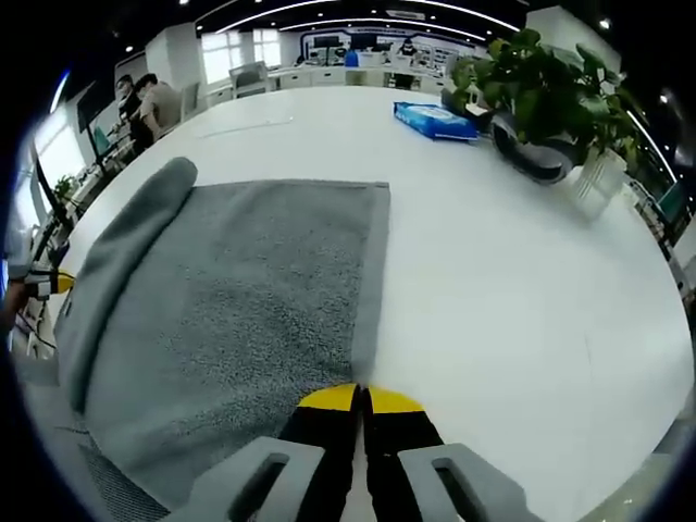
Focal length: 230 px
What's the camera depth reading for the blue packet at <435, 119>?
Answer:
318 mm
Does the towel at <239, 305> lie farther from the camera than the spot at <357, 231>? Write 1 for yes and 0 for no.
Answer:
0
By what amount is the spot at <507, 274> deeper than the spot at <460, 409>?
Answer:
57 mm
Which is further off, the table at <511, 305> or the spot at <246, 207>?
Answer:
the spot at <246, 207>
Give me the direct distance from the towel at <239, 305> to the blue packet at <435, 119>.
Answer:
410 mm
